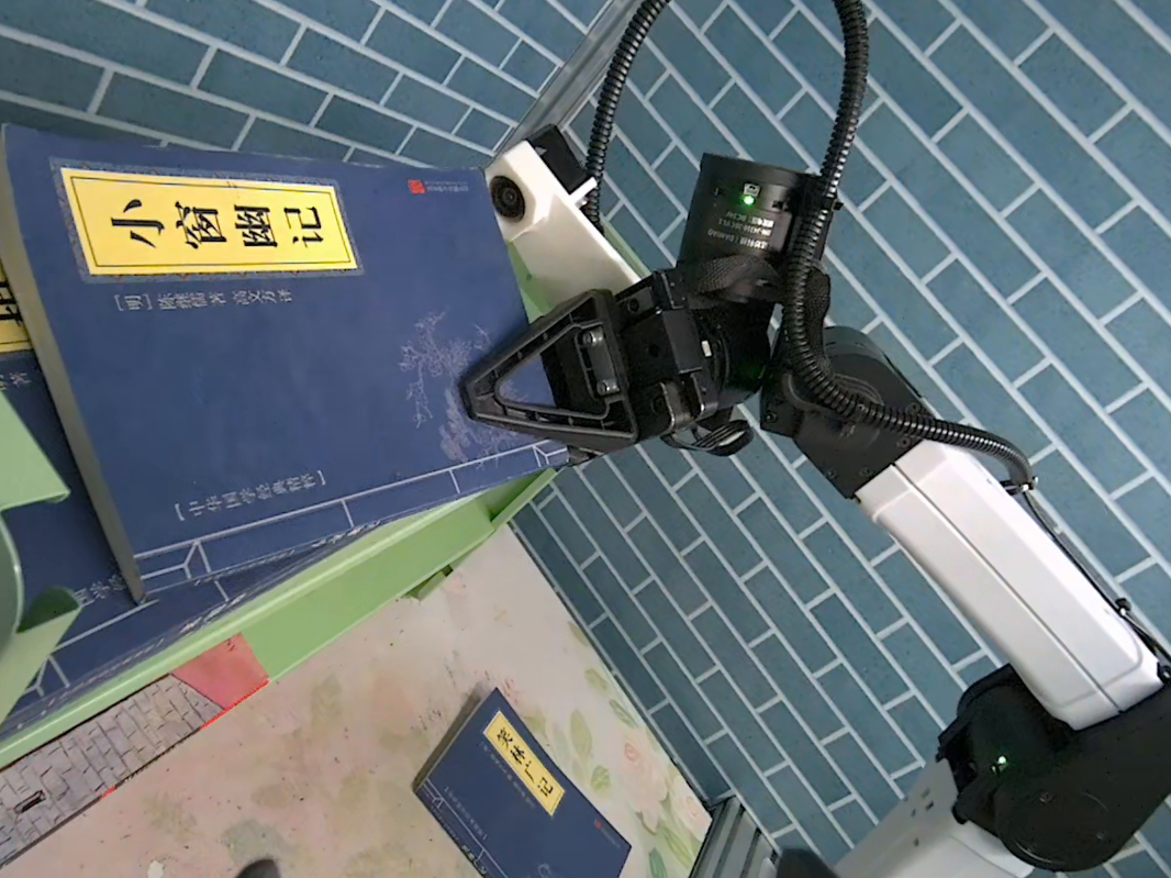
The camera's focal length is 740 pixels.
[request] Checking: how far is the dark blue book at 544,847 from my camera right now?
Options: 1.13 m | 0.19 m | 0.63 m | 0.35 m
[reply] 0.63 m
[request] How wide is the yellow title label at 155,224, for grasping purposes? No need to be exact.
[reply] 0.03 m
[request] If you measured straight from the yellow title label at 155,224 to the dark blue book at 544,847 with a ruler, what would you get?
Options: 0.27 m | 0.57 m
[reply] 0.57 m
